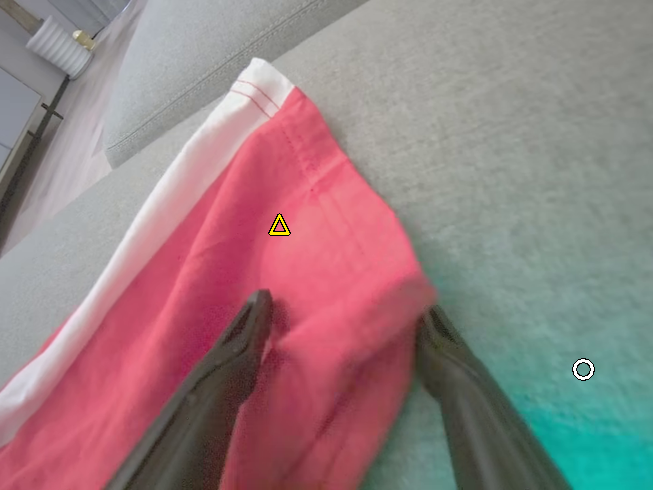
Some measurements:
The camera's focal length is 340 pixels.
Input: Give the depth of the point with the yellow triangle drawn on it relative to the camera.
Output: 0.126 metres
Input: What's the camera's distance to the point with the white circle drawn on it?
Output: 0.068 metres
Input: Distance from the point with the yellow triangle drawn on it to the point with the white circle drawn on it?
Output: 0.099 metres
